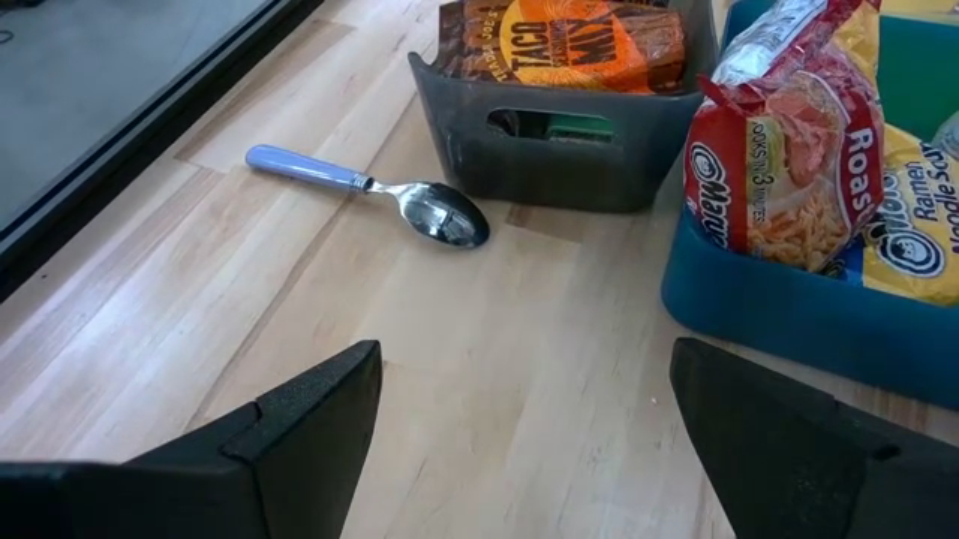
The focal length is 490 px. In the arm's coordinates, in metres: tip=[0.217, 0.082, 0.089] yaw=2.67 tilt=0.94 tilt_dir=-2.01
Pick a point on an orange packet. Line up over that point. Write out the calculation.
Orange packet: pixel (577, 36)
Spot straight below the gripper: (523, 466)
Gap right in the picture ≈ 0.036 m
Gap up in the picture ≈ 0.193 m
Picture right, in the arm's axes = (cos(yaw), sin(yaw)) = (cos(2.67), sin(2.67)) = (-0.891, 0.454)
Picture up, in the arm's axes = (-sin(yaw), cos(yaw)) = (-0.454, -0.891)
Move = gap right × picture right + gap up × picture up = 0.036 × (-0.891, 0.454) + 0.193 × (-0.454, -0.891) = (-0.120, -0.156) m
Target = tip + move = (0.217, 0.082) + (-0.120, -0.156) = (0.097, -0.074) m
Length of the move = √((-0.120)² + (-0.156)²) = 0.197 m
Already lined up (within 0.02 m)? 0.197 ≥ 0.02, so no
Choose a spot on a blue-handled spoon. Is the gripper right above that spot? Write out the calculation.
Blue-handled spoon: pixel (375, 189)
Spot straight below the gripper: (523, 466)
Gap right in the picture ≈ -0.075 m
Gap up in the picture ≈ 0.145 m
Picture right, in the arm's axes = (cos(yaw), sin(yaw)) = (cos(2.67), sin(2.67)) = (-0.891, 0.454)
Picture up, in the arm's axes = (-sin(yaw), cos(yaw)) = (-0.454, -0.891)
Move = gap right × picture right + gap up × picture up = -0.075 × (-0.891, 0.454) + 0.145 × (-0.454, -0.891) = (0.001, -0.163) m
Target = tip + move = (0.217, 0.082) + (0.001, -0.163) = (0.218, -0.081) m
Length of the move = √(0.001² + (-0.163)²) = 0.163 m
Lined up (within 0.02 m)? 0.163 ≥ 0.02, so no
